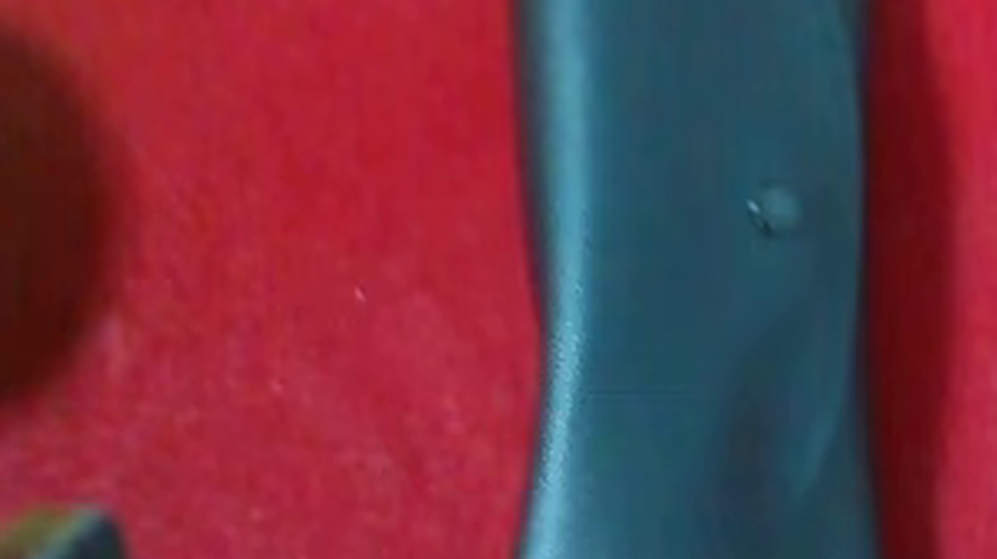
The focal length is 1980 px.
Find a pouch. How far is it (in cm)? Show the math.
Position in the image: (709, 271)
Edge pixels: (531, 248), (863, 262)
Size in the image = √((863 - 531)² + (262 - 248)²) = 332 px
Actual size ≈ 5.8 cm
Distance from the camera = focal length · actual size / size in the image = 1980 · 5.8 / 332 = 34.6 cm
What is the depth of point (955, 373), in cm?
35.8
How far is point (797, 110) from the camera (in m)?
0.349
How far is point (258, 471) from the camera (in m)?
0.363
